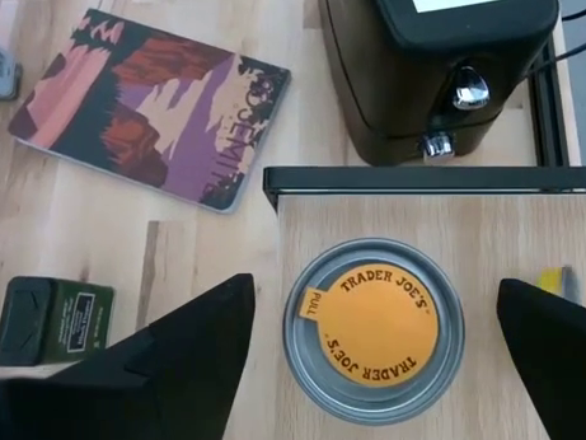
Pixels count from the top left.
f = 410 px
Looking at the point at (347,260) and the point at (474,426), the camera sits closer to the point at (347,260).
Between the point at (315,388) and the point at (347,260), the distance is 3.4 centimetres.
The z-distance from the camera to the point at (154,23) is 43.6 centimetres.
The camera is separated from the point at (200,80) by 40.9 centimetres.
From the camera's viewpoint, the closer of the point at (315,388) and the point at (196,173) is the point at (315,388).
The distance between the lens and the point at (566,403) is 7.3 centimetres.
